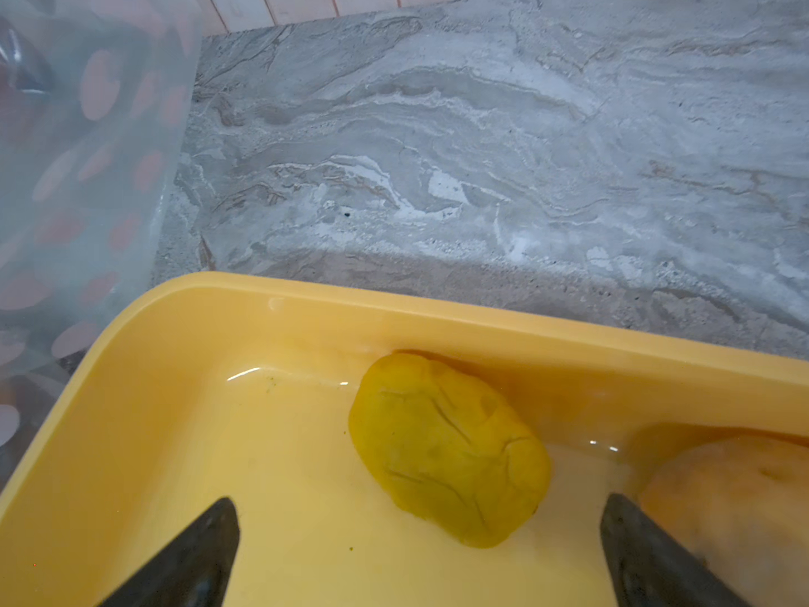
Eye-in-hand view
Out of the yellow potato at <446, 446> and the yellow tray, closest to the camera is the yellow potato.
The longest visible dimension of the yellow potato at <446, 446> is 8 cm.
Straight-line distance, the yellow potato at <446, 446> to the yellow tray at <200, 409>: 16 cm.
